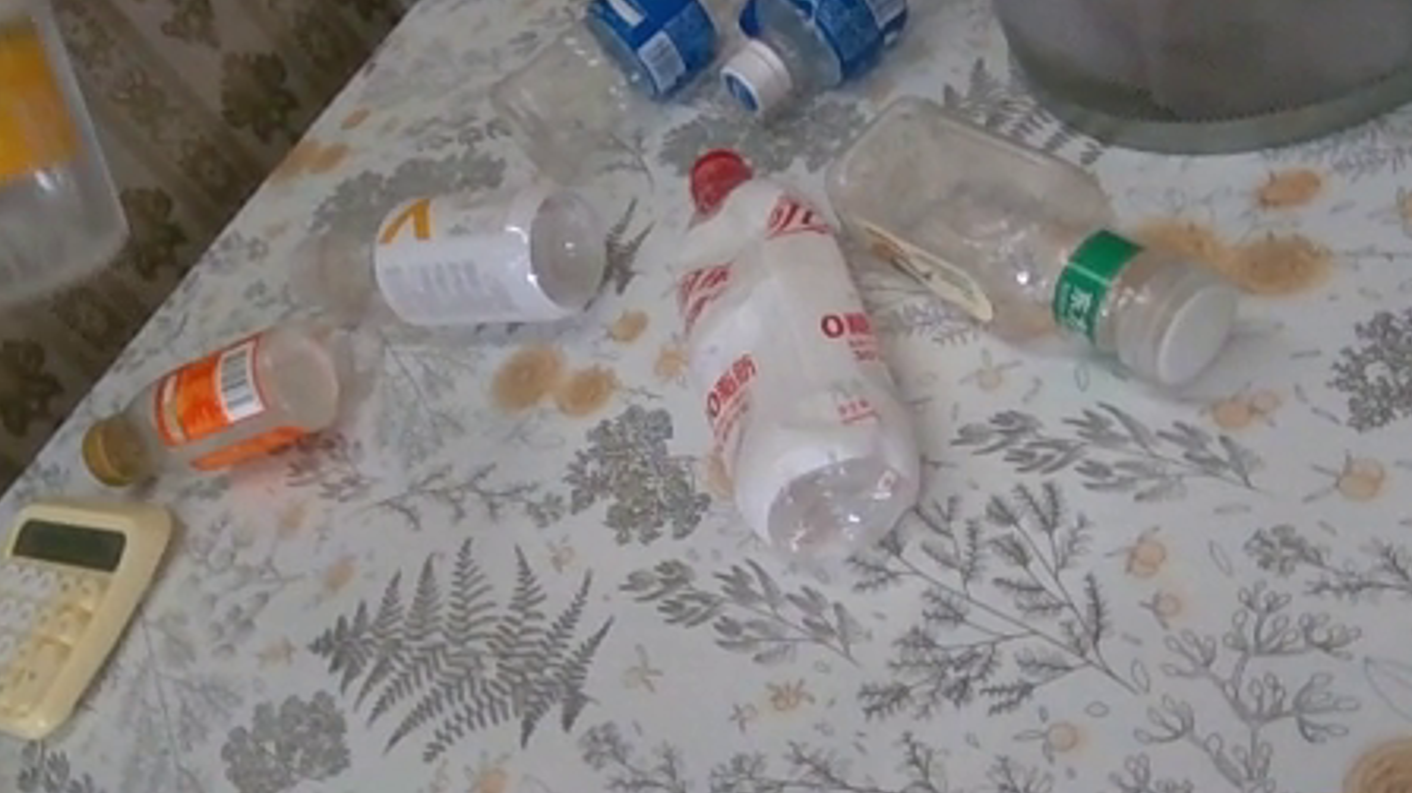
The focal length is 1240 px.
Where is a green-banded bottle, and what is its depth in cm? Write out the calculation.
Location: (1018, 225)
Opposite edges: (983, 323), (1082, 173)
Size in pixels = √((1082 − 983)² + (323 − 173)²) = 180 px
Real size ≈ 6.5 cm
Depth = focal length × real size / size in pixels = 1240 × 6.5 / 180 = 44.8 cm
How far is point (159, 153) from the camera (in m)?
0.89
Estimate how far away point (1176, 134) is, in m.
0.50
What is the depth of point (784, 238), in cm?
51.3
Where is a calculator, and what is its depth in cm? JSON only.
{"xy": [39, 608], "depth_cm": 64.0}
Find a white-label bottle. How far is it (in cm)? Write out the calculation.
Location: (465, 254)
Opposite edges: (452, 197), (457, 323)
Size in pixels = √((457 − 452)² + (323 − 197)²) = 126 px
Real size ≈ 6.2 cm
Depth = focal length × real size / size in pixels = 1240 × 6.2 / 126 = 61.0 cm
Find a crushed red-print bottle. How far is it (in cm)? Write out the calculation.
Location: (781, 371)
Opposite edges: (703, 385), (867, 319)
Size in pixels = √((867 − 703)² + (385 − 319)²) = 177 px
Real size ≈ 7.0 cm
Depth = focal length × real size / size in pixels = 1240 × 7.0 / 177 = 49.0 cm
